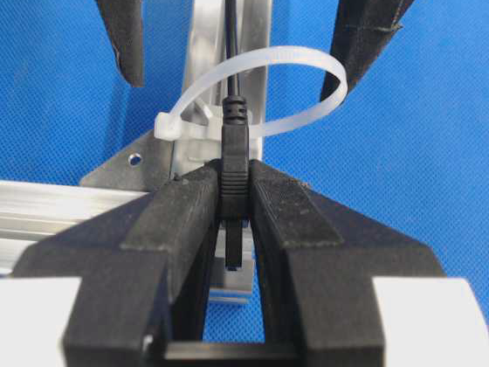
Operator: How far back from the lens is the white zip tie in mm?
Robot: 173
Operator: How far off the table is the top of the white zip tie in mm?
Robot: 88
